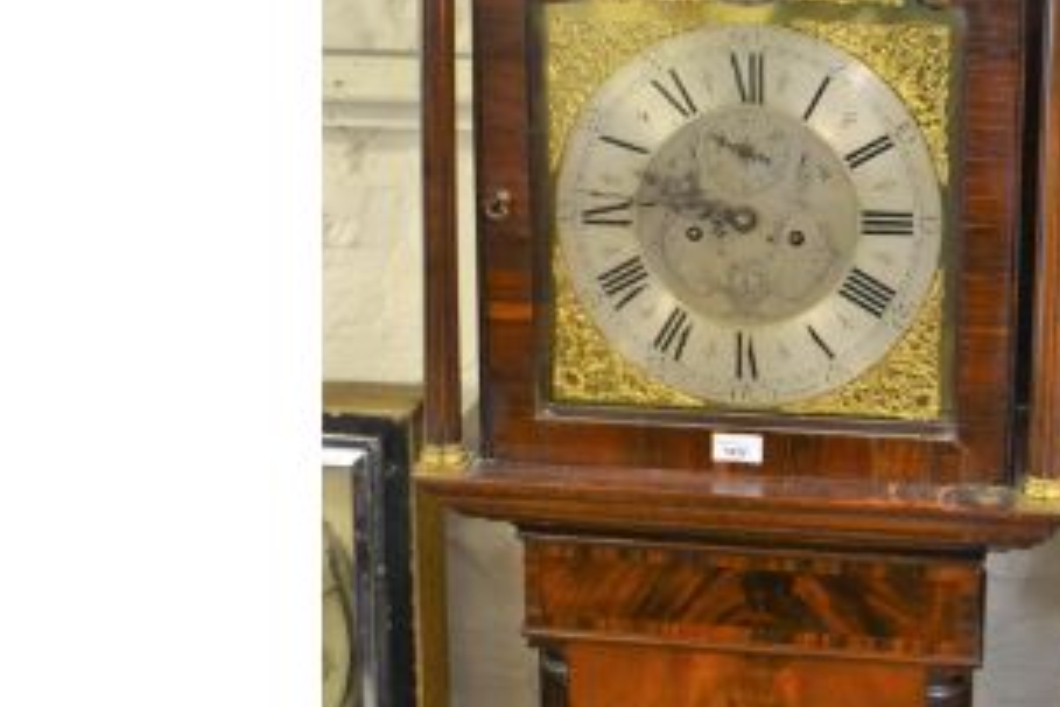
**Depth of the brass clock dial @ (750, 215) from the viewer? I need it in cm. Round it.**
176 centimeters

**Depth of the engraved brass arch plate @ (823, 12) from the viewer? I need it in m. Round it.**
1.74 meters

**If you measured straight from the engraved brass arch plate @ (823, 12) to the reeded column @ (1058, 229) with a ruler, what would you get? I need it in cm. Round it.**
26 centimeters

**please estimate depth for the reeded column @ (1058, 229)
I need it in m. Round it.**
1.73 meters

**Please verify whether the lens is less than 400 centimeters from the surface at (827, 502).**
yes

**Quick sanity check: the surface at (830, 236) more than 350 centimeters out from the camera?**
no

